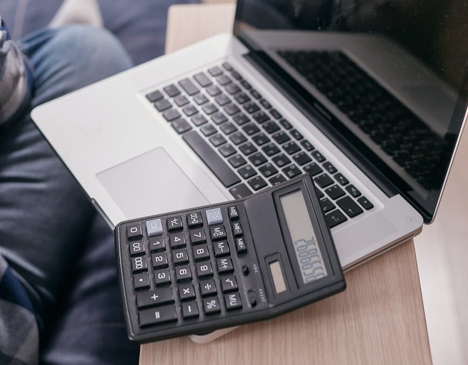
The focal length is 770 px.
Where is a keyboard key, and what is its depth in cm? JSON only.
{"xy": [211, 159], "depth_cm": 81.1}
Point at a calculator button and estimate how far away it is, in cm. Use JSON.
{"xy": [154, 297], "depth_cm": 68.5}
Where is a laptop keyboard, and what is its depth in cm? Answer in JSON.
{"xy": [250, 140], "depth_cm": 83.0}
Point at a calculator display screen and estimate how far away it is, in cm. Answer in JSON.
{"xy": [303, 236], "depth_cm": 71.5}
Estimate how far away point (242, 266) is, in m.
0.71
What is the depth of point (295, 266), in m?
0.70
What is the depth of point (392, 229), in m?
0.75
